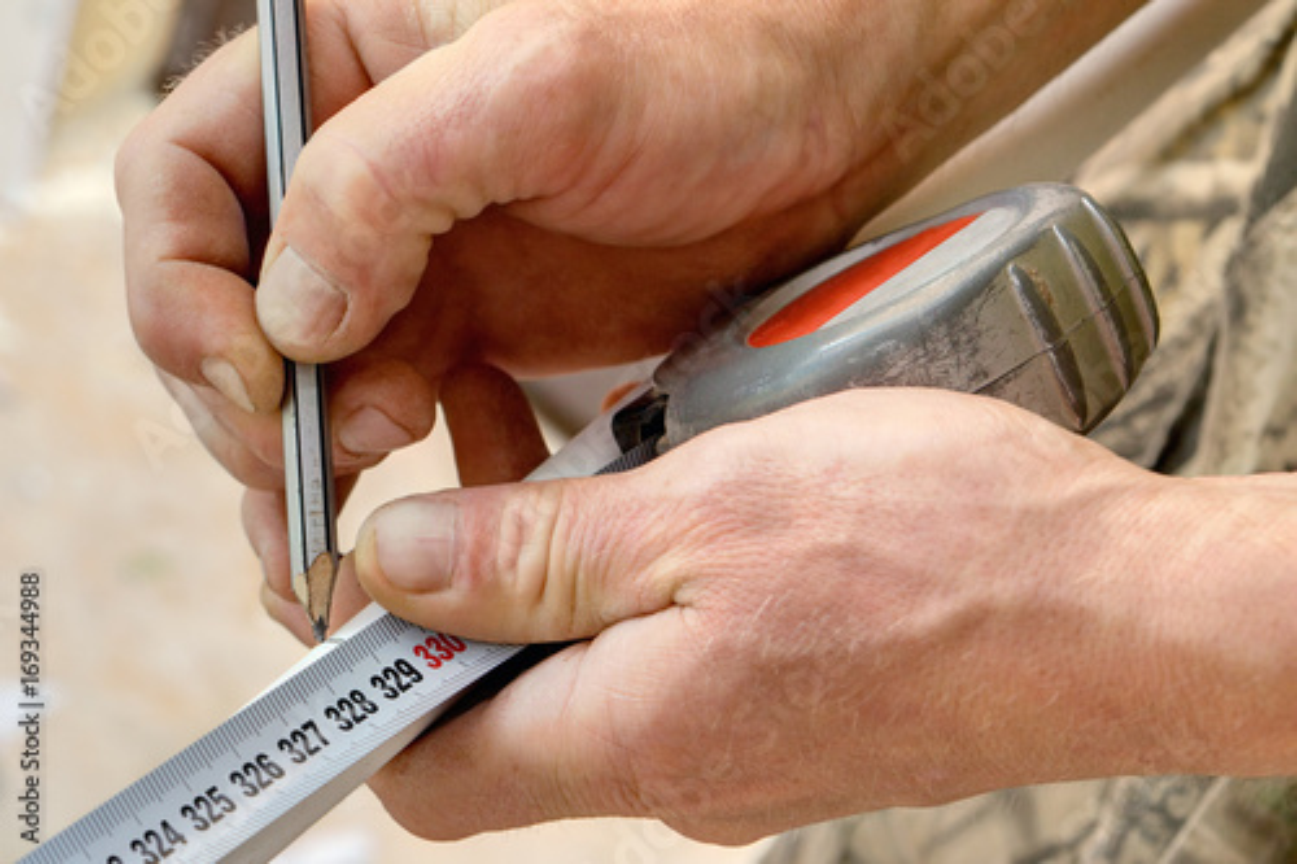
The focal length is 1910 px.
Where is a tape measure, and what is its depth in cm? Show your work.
Position in the image: (779, 348)
Edges: (24, 862), (1106, 216)
Apparent span = √((1106 - 24)² + (862 - 216)²) = 1260 px
Actual span ≈ 22.0 cm
Distance from the camera = focal length · actual span / apparent span = 1910 · 22.0 / 1260 = 33.3 cm
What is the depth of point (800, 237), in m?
0.431
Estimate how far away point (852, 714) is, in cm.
31.7
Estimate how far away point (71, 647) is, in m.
0.388
